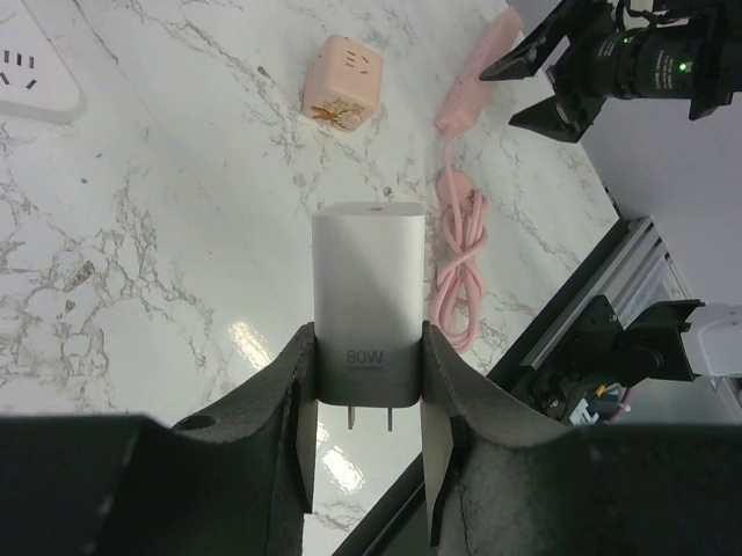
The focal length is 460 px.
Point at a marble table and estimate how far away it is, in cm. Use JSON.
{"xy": [174, 232], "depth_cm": 35.8}
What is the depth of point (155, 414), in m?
0.331
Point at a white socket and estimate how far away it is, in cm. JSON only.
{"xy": [29, 70], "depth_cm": 29.6}
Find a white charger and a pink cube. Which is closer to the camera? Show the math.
White charger: at (369, 278), depth ≈ 12.3 cm
Pink cube: at (340, 79), depth ≈ 39.3 cm
Compare the depths: 12.3 < 39.3
Closer: white charger
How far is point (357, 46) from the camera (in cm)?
40.9
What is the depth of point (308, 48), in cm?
45.0
